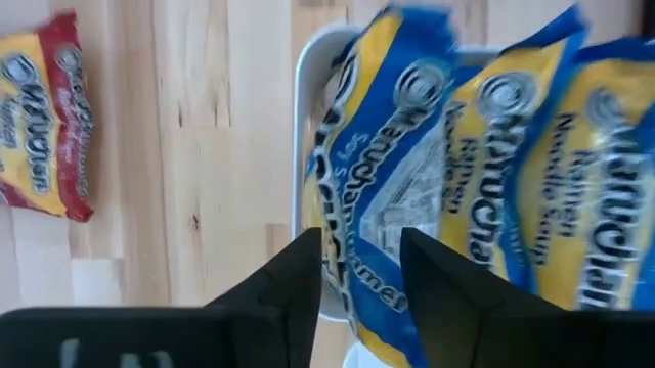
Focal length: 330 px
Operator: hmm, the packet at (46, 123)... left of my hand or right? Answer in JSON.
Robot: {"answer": "left"}
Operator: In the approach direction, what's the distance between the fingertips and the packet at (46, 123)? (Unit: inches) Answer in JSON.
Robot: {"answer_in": 4.5}
